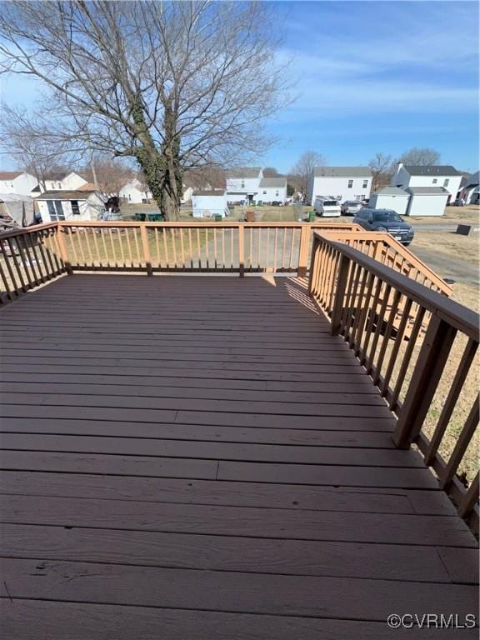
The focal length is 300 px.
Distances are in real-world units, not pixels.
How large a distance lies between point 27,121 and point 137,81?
12.5 feet

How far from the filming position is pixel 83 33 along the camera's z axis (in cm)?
856

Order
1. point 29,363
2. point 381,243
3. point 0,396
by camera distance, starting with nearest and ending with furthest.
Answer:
point 0,396 → point 29,363 → point 381,243

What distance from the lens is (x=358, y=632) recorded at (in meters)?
0.93

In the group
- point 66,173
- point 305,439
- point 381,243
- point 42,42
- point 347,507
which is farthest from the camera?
point 66,173

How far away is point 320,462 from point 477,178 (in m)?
56.6

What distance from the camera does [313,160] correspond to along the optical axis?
48.4 metres

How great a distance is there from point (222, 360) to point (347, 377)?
0.97 m

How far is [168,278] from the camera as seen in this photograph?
476 centimetres

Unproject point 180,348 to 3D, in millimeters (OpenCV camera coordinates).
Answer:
(-524, 253, 2615)

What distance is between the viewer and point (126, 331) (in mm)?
2959

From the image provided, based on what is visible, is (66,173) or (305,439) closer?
(305,439)

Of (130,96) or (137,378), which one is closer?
(137,378)

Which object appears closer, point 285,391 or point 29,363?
point 285,391

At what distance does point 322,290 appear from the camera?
351 centimetres

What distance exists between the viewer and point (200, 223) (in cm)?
450

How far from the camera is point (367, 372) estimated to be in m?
2.20

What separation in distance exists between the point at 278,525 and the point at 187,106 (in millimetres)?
12012

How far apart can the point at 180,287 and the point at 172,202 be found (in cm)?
914

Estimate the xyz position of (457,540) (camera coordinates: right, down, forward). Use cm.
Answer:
(84, 85, 115)

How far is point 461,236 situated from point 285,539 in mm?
21219

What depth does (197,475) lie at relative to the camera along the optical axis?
1441 millimetres

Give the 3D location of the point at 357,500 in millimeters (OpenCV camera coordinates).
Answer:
(522, 798, 1316)
